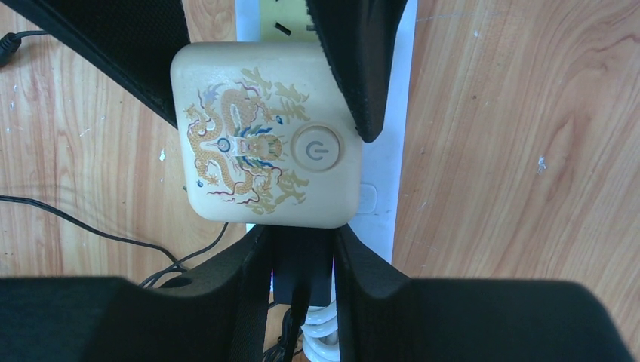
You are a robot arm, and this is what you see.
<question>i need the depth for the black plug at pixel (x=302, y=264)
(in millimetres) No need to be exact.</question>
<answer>130 millimeters</answer>
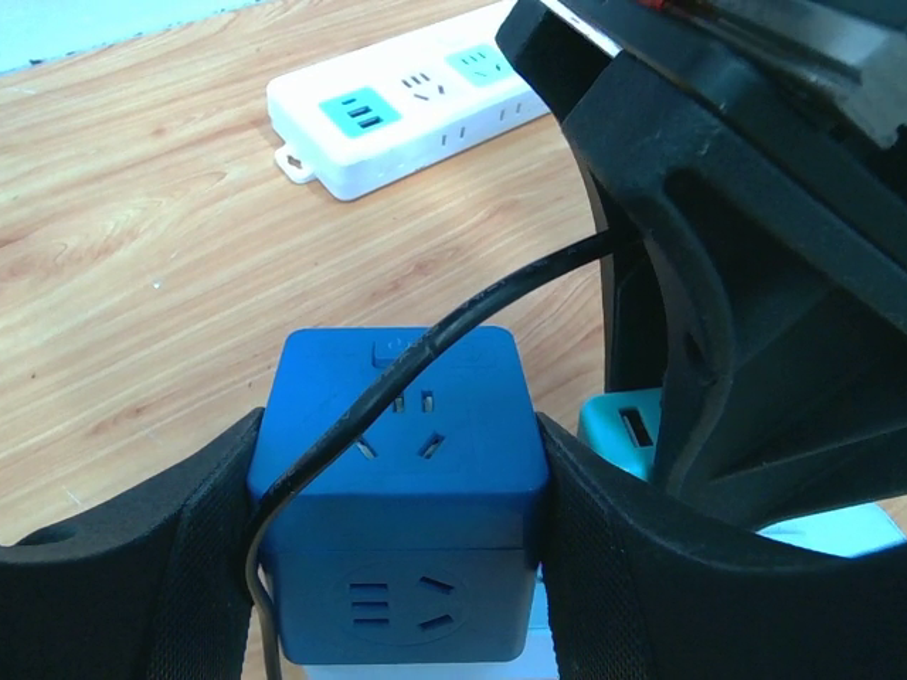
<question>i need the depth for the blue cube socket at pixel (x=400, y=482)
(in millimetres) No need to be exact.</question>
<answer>115 millimeters</answer>
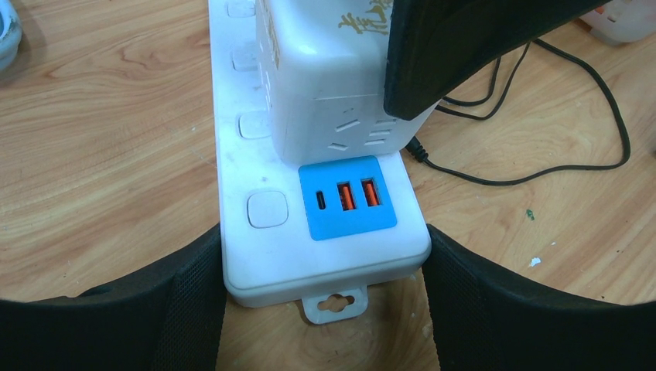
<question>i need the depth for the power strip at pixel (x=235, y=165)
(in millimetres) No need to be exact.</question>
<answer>135 millimeters</answer>
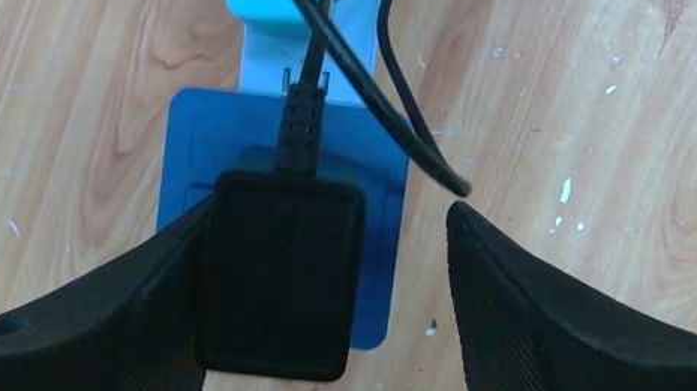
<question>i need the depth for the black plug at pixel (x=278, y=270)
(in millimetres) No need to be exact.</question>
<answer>111 millimeters</answer>
